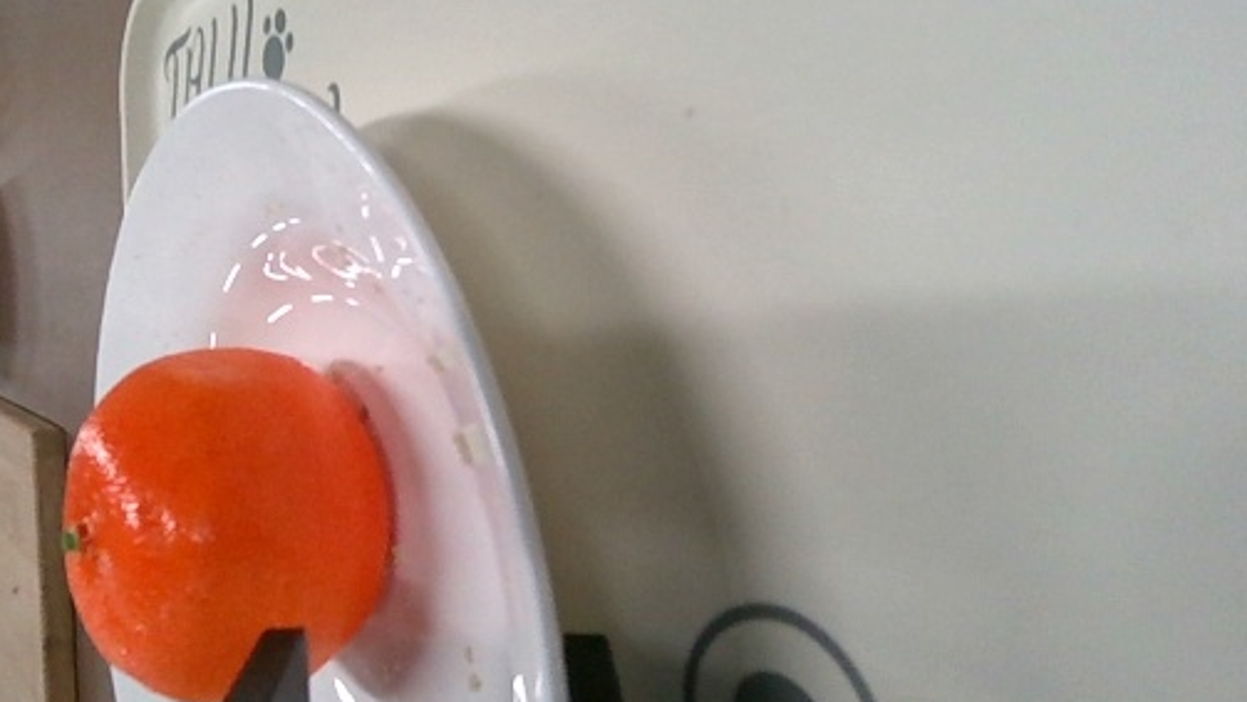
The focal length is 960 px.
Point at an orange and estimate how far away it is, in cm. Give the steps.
Location: (226, 489)
Edges: (65, 527), (390, 527)
Apparent size = 390 - 65 = 325 px
Actual size ≈ 6.5 cm
Depth = focal length · actual size / apparent size = 960 · 6.5 / 325 = 19.2 cm
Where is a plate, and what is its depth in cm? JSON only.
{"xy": [271, 234], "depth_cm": 22.9}
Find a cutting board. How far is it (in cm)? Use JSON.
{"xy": [23, 646], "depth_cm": 53.3}
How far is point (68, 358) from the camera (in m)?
0.476
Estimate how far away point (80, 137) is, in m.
0.441
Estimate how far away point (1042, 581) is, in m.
0.104
